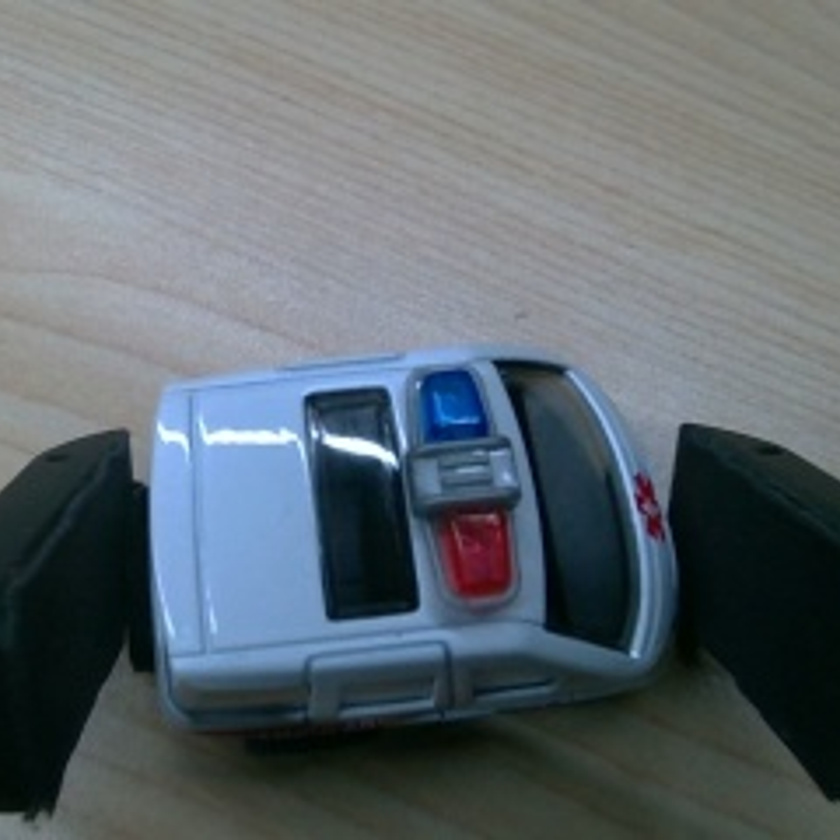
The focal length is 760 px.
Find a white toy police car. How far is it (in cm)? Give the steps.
Position in the image: (260, 509)
Endpoints: (151, 557), (664, 518)
Span in pixels = √((664 - 151)² + (557 - 518)²) = 514 px
True span ≈ 5.1 cm
Distance from the camera = focal length · true span / span in pixels = 760 · 5.1 / 514 = 7.5 cm
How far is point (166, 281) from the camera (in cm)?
12.0
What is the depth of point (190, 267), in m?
0.12
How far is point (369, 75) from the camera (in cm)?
13.4
